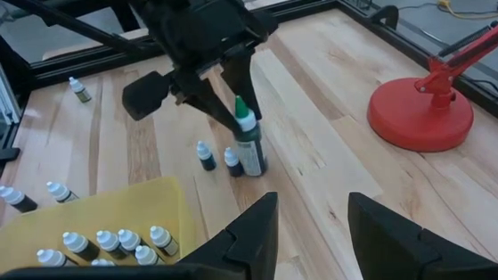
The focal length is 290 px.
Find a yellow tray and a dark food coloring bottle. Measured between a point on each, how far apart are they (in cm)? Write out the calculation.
Yellow tray: at (137, 208), depth ≈ 33.1 cm
Dark food coloring bottle: at (77, 244), depth ≈ 30.9 cm
Difference in the image plane ≈ 6.5 cm
Depth difference = 33.1 - 30.9 = 2.2 cm
Straight-line distance = sqrt(difference in the image plane^2 + depth difference^2) = sqrt(6.5^2 + 2.2^2) = 6.9 cm
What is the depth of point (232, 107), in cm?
50.5
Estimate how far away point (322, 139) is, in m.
0.43
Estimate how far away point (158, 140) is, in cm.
46.5
